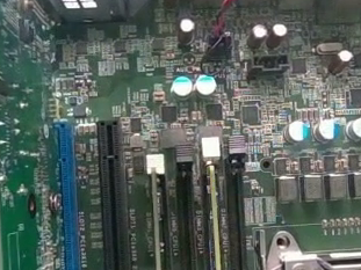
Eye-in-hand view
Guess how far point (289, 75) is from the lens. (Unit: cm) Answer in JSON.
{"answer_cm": 19.4}
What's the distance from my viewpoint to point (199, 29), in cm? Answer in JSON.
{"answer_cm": 19.5}
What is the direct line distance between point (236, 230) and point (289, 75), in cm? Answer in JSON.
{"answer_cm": 6.8}
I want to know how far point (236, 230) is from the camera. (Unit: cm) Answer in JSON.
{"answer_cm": 18.3}
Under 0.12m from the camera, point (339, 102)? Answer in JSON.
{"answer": false}
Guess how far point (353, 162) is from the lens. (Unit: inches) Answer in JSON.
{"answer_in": 7.4}
